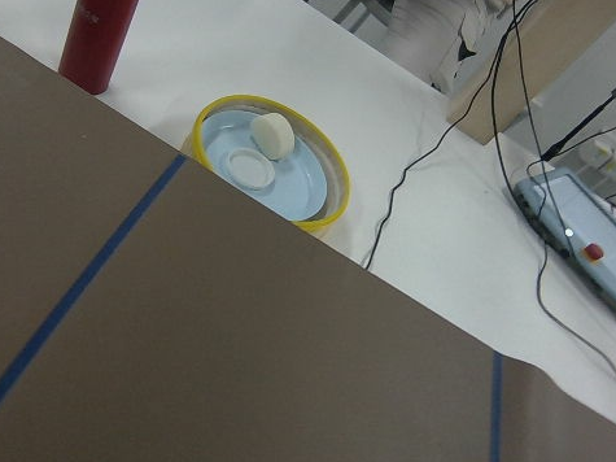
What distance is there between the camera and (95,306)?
474 millimetres

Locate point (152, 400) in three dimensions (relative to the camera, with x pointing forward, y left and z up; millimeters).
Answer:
(455, 117, -128)

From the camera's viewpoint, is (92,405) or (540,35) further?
(540,35)

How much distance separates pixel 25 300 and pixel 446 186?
0.753 metres

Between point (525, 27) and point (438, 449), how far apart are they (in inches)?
30.52

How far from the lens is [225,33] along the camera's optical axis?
985mm

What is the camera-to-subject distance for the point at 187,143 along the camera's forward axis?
0.737 metres

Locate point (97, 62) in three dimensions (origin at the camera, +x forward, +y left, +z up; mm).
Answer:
(701, 250, 200)

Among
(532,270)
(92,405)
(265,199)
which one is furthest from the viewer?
(532,270)

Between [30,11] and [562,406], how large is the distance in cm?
81.5

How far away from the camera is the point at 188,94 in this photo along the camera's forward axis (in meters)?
0.843

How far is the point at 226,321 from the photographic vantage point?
20.80 inches

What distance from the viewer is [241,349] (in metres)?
0.520

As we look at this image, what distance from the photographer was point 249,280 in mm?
567

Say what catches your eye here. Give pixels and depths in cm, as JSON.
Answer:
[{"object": "red bottle", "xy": [113, 0], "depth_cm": 64.3}, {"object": "yellow-rimmed bowl", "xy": [310, 214], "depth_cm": 76.1}]

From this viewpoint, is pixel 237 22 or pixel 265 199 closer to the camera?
pixel 265 199

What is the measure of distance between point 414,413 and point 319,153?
0.382 meters

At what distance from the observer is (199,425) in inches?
18.17
